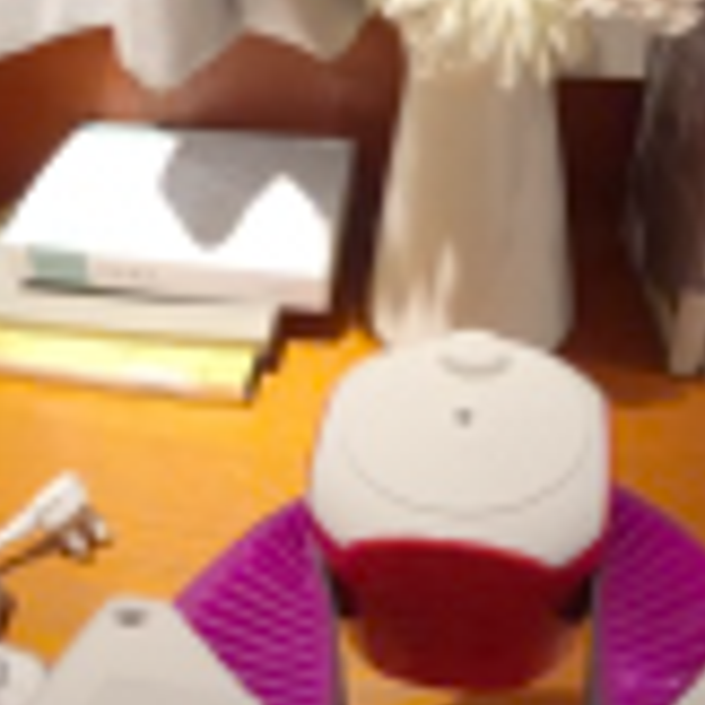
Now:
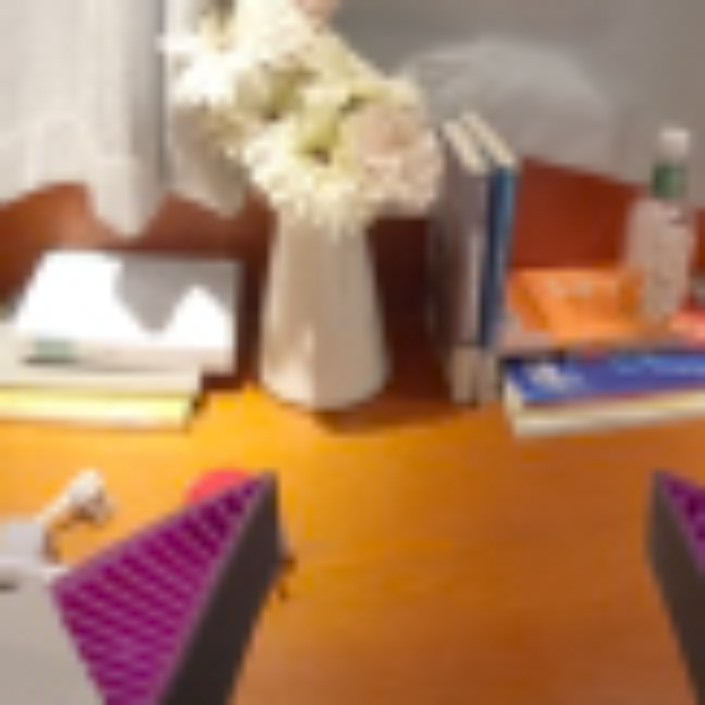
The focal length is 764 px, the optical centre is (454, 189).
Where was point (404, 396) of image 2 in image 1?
[594, 362]
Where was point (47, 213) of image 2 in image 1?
[79, 70]
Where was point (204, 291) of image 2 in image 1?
[294, 184]
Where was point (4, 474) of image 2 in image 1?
out of view
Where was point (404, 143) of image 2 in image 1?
out of view
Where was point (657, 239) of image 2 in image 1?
out of view
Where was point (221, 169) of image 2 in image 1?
out of view
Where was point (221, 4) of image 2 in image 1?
out of view
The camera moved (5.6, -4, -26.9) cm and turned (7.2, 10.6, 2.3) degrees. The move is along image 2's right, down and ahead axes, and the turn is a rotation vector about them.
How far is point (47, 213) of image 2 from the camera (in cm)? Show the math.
Match in image 1: (79, 70)
Lens distortion: too large to triangulate
Estimated depth ≈ 76.7 cm
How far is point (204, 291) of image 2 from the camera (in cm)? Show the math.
Match in image 1: (294, 184)
Lens distortion: too large to triangulate
Estimated depth ≈ 74.4 cm
